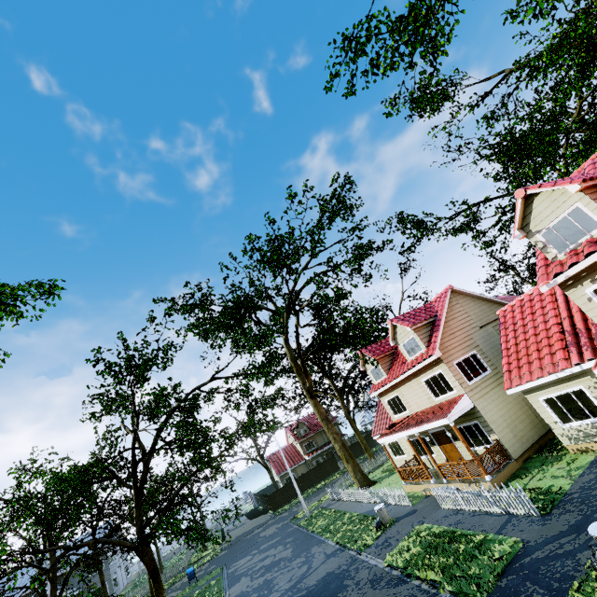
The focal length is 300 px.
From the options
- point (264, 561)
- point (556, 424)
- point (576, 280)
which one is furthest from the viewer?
point (264, 561)

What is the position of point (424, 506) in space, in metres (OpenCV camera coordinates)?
(6.91, 11.34, 16.31)

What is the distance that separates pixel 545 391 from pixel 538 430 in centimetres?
407

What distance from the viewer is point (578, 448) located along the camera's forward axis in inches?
499

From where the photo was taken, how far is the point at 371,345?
23.5 metres

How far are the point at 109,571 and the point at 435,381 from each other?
174ft

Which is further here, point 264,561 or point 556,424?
point 264,561

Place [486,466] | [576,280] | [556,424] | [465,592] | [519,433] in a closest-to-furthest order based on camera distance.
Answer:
[465,592]
[576,280]
[556,424]
[486,466]
[519,433]

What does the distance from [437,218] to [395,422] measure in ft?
57.8

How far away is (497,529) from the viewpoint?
35.9ft

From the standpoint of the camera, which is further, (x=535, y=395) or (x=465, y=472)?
(x=465, y=472)

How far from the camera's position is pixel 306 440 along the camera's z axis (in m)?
50.3

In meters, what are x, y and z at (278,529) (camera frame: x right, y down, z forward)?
(-2.04, 23.48, 30.36)

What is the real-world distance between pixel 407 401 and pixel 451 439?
3.34 meters

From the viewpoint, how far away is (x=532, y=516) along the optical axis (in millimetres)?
10602

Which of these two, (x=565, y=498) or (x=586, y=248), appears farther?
(x=565, y=498)

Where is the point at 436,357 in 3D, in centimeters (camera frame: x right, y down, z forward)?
(752, 324, 1631)

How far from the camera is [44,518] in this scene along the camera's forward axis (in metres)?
20.1

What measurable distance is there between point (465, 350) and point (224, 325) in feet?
74.1

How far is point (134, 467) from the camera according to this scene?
13531mm

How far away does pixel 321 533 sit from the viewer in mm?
21922

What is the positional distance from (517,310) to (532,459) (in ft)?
23.8

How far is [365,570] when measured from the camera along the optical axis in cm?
1353
